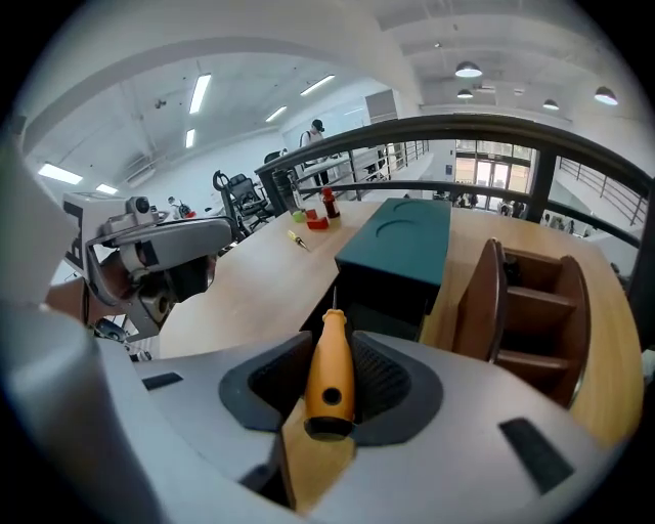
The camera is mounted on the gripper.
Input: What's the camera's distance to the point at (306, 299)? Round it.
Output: Around 28 cm.
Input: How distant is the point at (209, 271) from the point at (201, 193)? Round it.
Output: approx 615 cm
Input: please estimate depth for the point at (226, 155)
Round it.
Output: About 420 cm from the camera.
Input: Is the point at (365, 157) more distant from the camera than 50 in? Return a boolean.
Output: True
